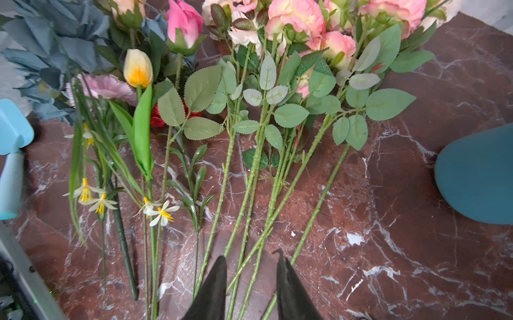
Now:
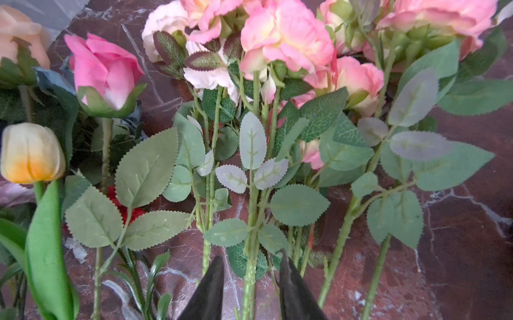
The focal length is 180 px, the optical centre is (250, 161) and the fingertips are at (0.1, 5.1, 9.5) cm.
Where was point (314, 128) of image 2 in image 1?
[305, 67]
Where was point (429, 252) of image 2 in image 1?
[374, 167]
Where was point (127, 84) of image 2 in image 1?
[195, 33]
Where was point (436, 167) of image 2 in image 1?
[382, 105]
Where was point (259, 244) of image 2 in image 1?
[265, 138]
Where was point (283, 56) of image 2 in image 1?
[292, 21]
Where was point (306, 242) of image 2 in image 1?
[293, 147]
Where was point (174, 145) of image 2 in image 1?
[217, 78]
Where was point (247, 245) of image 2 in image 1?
[257, 135]
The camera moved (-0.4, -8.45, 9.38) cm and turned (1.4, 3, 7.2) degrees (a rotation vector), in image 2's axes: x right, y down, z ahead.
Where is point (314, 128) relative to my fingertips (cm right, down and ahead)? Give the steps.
Same point in image 1: (305, 67)
Lens distortion: small, but non-square pixels can throw off triangulation
Depth ≈ 12.6 cm
Right of the camera ≈ 4.5 cm
Down from the camera ≈ -2.1 cm
Offset = (right, down, depth) − fingertips = (4.5, -2.1, 12.6) − (0.1, 5.1, 9.5) = (4.4, -7.2, 3.1) cm
Would the fingertips close on that exact spot? no
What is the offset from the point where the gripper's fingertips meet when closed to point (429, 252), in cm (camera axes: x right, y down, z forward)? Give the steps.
Same point in image 1: (374, 167)
Lens distortion: small
Corrected for the turn = (374, 167) rotated by (-1.4, -3, -7.2) degrees = (361, 157)
Disparity in y = 157 − 252 = -95 px
Pixels from centre = 157 − 161 = -4 px
Depth = (focal length × move down − pixels from centre × move ahead) ÷ disparity = (180 × (-8.45) − (-4) × 9.38) ÷ (-95) = (-1521 − (-37.52)) ÷ (-95) = -1483.48 ÷ (-95) = 15.6 cm
Right of the camera ≈ 15.6 cm
Down from the camera ≈ 7.4 cm
Offset = (right, down, depth) − fingertips = (15.6, 7.4, 15.6) − (0.1, 5.1, 9.5) = (15.5, 2.3, 6.1) cm
Would the fingertips close on that exact spot? no
